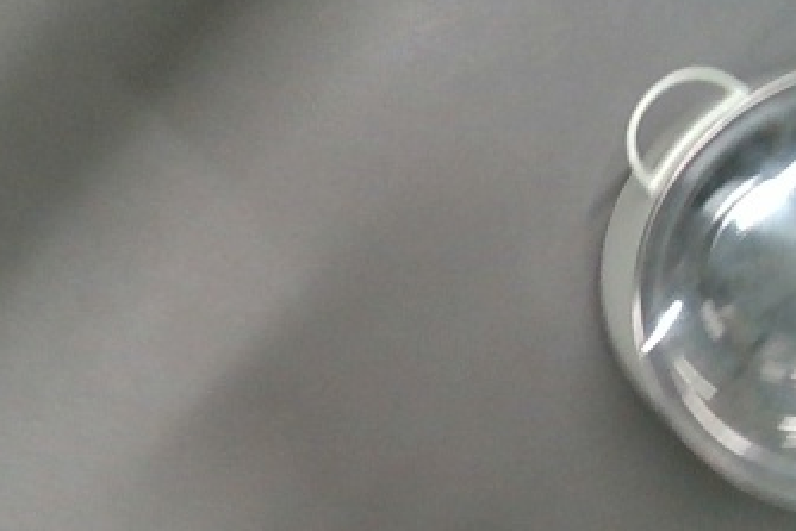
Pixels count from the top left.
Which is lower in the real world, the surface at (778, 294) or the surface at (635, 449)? The one that's lower is the surface at (635, 449).
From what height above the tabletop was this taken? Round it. The lens's height over the tabletop is 64 cm.
